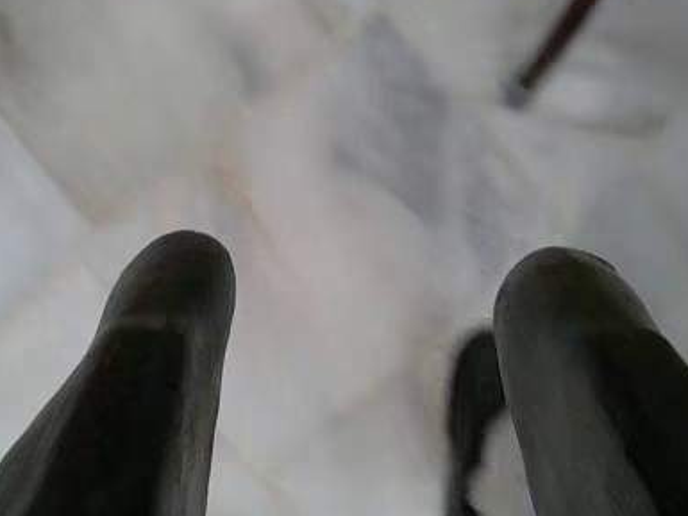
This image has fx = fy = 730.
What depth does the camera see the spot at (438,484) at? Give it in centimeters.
66.7 cm
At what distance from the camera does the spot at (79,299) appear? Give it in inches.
26.5 in
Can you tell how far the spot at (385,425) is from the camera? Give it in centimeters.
66.8 cm
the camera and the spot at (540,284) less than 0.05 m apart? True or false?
false
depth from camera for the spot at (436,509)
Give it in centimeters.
66.6 cm
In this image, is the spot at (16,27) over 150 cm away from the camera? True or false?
false
